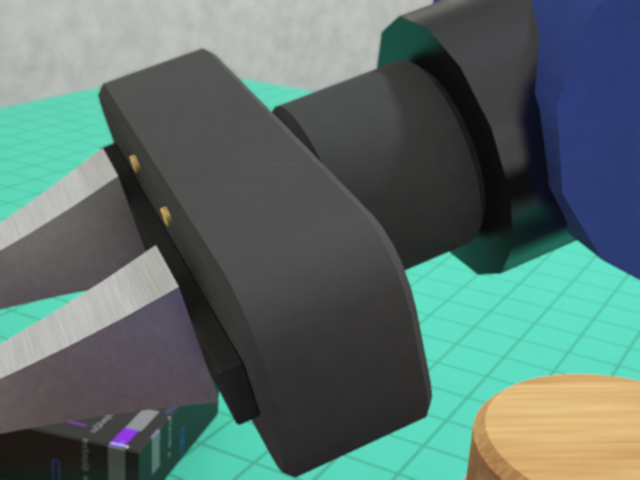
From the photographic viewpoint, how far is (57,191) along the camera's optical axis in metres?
0.297

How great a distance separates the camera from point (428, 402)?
23.6 centimetres

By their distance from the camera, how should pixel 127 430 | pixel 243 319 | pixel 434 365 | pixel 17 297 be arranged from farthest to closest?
pixel 434 365, pixel 127 430, pixel 17 297, pixel 243 319

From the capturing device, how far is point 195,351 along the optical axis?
0.246m

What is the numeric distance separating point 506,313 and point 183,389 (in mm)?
401

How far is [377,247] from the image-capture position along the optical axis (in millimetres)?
219

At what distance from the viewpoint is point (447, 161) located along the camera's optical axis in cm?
27.0

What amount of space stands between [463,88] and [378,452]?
0.239m

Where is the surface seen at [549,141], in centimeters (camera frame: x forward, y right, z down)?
(26.1, 5.9, -2.5)

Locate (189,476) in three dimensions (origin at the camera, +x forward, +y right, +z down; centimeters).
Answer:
(43.5, -5.6, 10.1)

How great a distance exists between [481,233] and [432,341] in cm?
29.2

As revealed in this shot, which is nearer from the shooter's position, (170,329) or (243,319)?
(243,319)

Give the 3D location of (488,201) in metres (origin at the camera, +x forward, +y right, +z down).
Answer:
(0.280, 0.046, -0.011)

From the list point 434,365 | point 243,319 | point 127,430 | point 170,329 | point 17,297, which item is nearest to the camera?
point 243,319

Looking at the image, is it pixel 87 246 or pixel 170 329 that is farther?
pixel 87 246

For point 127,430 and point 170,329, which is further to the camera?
point 127,430

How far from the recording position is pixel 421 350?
0.228 m

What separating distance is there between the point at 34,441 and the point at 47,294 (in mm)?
137

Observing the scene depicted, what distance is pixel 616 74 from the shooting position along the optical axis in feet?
0.827

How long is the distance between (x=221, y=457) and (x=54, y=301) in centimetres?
19.4

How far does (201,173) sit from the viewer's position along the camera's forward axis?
25.5 centimetres

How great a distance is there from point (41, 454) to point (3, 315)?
18.0 centimetres

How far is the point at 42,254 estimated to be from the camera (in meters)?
0.290
